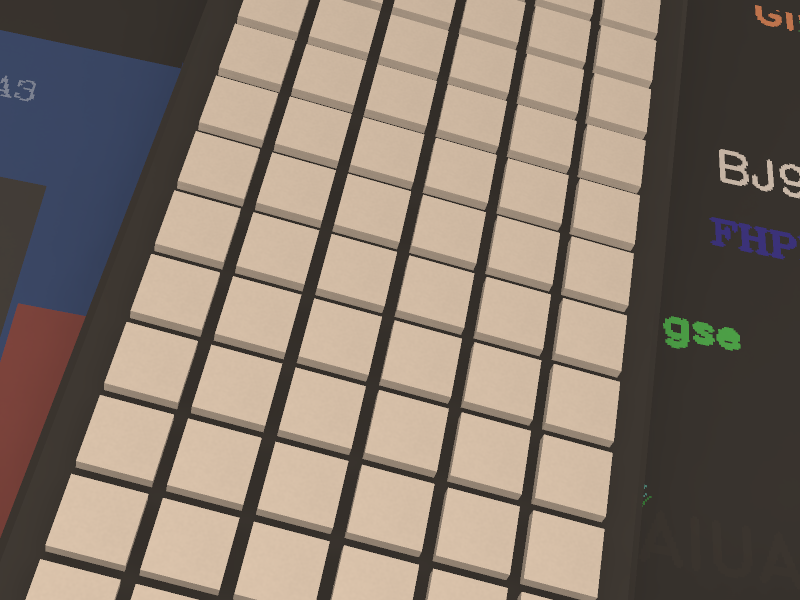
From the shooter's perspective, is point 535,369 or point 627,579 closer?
point 627,579

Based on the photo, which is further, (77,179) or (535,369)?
(77,179)

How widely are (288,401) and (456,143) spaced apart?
0.298 ft

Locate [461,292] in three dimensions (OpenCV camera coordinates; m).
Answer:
(0.014, -0.002, 0.324)

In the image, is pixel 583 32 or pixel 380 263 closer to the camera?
pixel 380 263

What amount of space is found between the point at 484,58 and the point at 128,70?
0.307ft

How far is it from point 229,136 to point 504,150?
0.07 m

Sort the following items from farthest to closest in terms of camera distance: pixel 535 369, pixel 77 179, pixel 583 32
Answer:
pixel 583 32 → pixel 77 179 → pixel 535 369

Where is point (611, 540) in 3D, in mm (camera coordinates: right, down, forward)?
(46, 52, 300)

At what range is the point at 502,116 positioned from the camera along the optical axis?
35.7 centimetres

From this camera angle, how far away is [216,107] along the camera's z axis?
1.114ft

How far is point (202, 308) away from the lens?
307mm

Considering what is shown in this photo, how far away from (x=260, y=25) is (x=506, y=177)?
0.08m

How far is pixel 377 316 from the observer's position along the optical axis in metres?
0.32

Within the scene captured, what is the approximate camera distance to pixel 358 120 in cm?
35.1

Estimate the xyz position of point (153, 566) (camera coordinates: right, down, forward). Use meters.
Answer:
(-0.048, 0.052, 0.272)

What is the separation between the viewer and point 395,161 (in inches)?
13.45

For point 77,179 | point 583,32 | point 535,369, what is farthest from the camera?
point 583,32

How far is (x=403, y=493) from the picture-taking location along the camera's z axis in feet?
0.96

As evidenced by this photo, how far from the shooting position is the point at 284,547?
280mm

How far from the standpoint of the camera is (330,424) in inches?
11.72

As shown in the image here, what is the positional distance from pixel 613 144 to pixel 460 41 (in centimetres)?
4.9

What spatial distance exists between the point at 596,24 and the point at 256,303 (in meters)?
0.14
